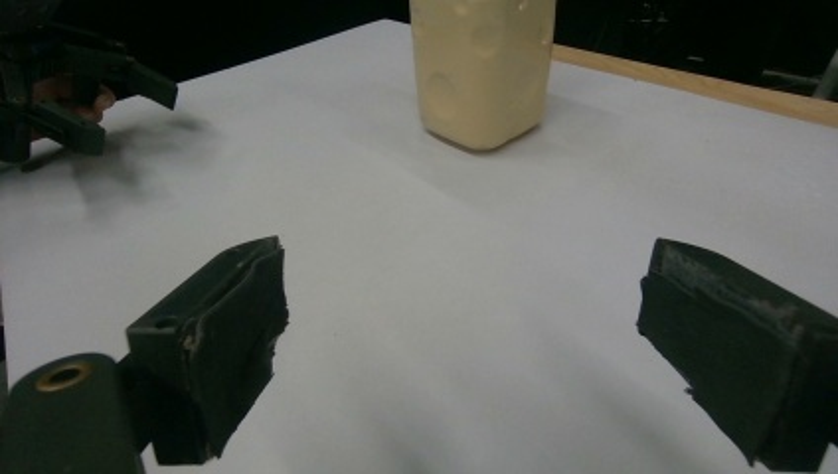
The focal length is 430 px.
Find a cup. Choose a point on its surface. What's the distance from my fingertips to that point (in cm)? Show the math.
Where the fingertips would meet: pixel (452, 261), depth ≈ 11.2 cm
Cup: pixel (485, 68), depth ≈ 27.7 cm
Ahead = object depth − fingertip depth = 27.7 − 11.2 = 16.5 cm
Right of the fingertips ≈ 3.4 cm
Down from the fingertips ≈ -11.5 cm
Straight-line distance = √(ahead² + right² + down²) = √(16.5² + 3.4² + (-11.5)²) = 20.4 cm
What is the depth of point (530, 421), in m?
0.168
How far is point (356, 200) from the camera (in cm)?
29.3
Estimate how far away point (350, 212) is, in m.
0.284
